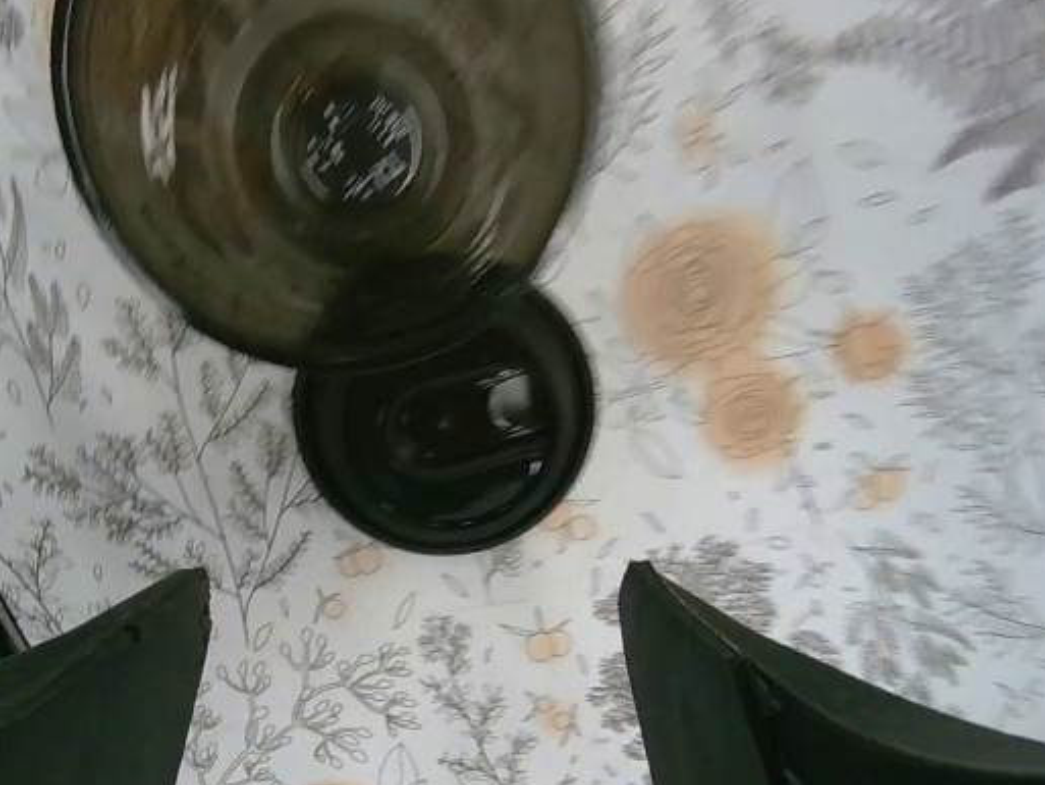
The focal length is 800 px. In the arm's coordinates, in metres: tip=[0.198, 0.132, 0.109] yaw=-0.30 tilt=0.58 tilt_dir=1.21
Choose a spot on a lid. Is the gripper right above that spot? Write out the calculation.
Lid: at (273, 139)
Going straight down, the gripper lands at: (407, 464)
Gap right in the image ≈ -0.035 m
Gap up in the image ≈ 0.087 m
Image right, in the arm's axes = (cos(yaw), sin(yaw)) = (cos(-0.30), sin(-0.30)) = (0.955, -0.296)
Image up, in the arm's axes = (-sin(yaw), cos(yaw)) = (0.296, 0.955)
Move = gap right * image right + gap up * image up = -0.035 * (0.955, -0.296) + 0.087 * (0.296, 0.955) = (-0.008, 0.093) m
Goal = tip + move = (0.198, 0.132) + (-0.008, 0.093) = (0.190, 0.225) m
Length of the move = sqrt((-0.008)^2 + 0.093^2) = 0.093 m
Lined up (within 0.02 m)? 0.093 >= 0.02, so no
